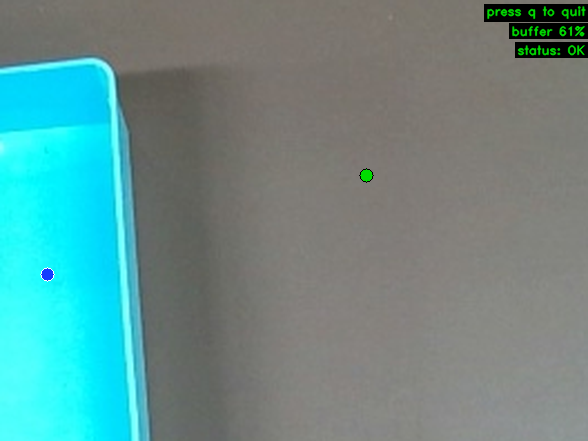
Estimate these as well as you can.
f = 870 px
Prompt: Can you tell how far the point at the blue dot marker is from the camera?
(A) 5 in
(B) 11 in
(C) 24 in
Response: C

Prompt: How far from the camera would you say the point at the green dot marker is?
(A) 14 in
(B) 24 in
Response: B

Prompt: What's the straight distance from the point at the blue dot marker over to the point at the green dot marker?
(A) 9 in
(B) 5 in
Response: A

